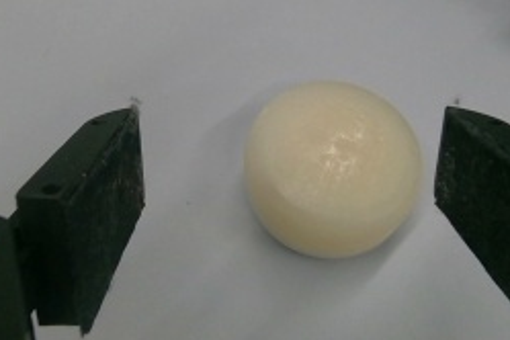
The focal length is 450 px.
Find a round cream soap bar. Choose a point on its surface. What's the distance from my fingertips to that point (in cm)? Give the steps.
Where the fingertips would meet: at (281, 140), depth ~ 11.4 cm
Round cream soap bar: at (332, 160), depth ~ 15.8 cm
Forward = object depth - fingertip depth = 15.8 - 11.4 = 4.4 cm
Right of the fingertips ~ 2.2 cm
Down from the fingertips ~ 1.0 cm
Distance = sqrt(forward**2 + right**2 + down**2) = sqrt(4.4**2 + 2.2**2 + 1.0**2) = 5.0 cm
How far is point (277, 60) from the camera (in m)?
0.231
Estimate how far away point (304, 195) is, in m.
0.152
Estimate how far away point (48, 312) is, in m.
0.071
